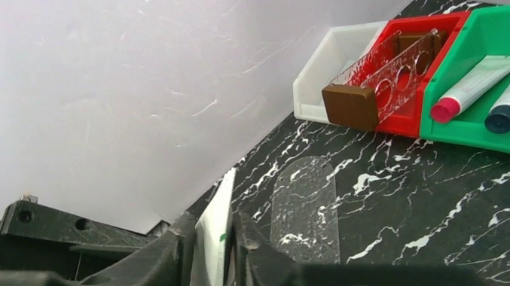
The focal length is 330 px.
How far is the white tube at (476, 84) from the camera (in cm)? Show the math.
Physical size: about 3.5 cm
Opposite edges: (467, 73), (484, 93)
Size in pixels = sqrt((484 - 467)^2 + (93 - 73)^2) = 26 px
Distance from the camera = focal length * physical size / size in pixels = 330 * 3.5 / 26 = 44.4 cm
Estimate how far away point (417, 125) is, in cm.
44.6
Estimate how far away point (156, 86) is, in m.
0.59
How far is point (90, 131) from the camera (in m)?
0.60
